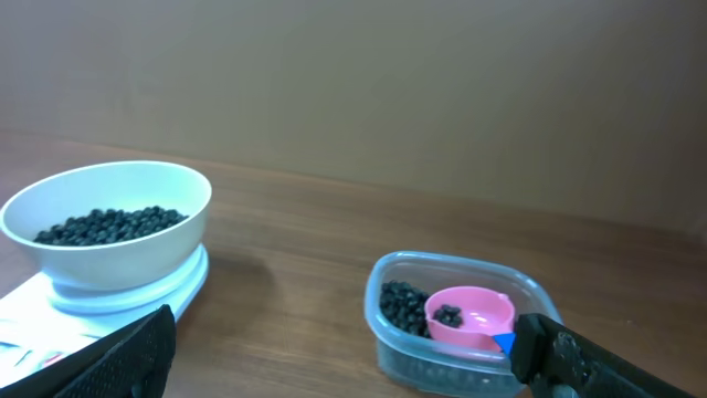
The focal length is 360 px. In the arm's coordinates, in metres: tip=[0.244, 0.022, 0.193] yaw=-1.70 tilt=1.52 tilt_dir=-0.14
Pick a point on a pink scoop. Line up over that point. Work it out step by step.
Pink scoop: pixel (487, 314)
Spot straight below the gripper: below the image
Offset right in the image ≈ 0.144 m
Offset up in the image ≈ 0.175 m
Image right, in the arm's axes = (cos(yaw), sin(yaw)) = (cos(-1.70), sin(-1.70)) = (-0.129, -0.992)
Image up, in the arm's axes = (-sin(yaw), cos(yaw)) = (0.992, -0.129)
Move = offset right × image right + offset up × image up = 0.144 × (-0.129, -0.992) + 0.175 × (0.992, -0.129) = (0.155, -0.165) m
Goal = tip + move = (0.244, 0.022) + (0.155, -0.165) = (0.399, -0.143) m
Length of the move = √(0.155² + (-0.165)²) = 0.226 m
Lined up to begin with (within 0.02 m)? 0.226 ≥ 0.02, so no
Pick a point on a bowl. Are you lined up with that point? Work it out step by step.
Bowl: pixel (122, 186)
Spot straight below the gripper: below the image
Offset right in the image ≈ -0.245 m
Offset up in the image ≈ 0.290 m
Image right, in the arm's axes = (cos(yaw), sin(yaw)) = (cos(-1.70), sin(-1.70)) = (-0.129, -0.992)
Image up, in the arm's axes = (-sin(yaw), cos(yaw)) = (0.992, -0.129)
Move = offset right × image right + offset up × image up = -0.245 × (-0.129, -0.992) + 0.290 × (0.992, -0.129) = (0.319, 0.206) m
Goal = tip + move = (0.244, 0.022) + (0.319, 0.206) = (0.563, 0.228) m
Length of the move = √(0.319² + 0.206²) = 0.380 m
Lined up (within 0.02 m)? 0.380 ≥ 0.02, so no
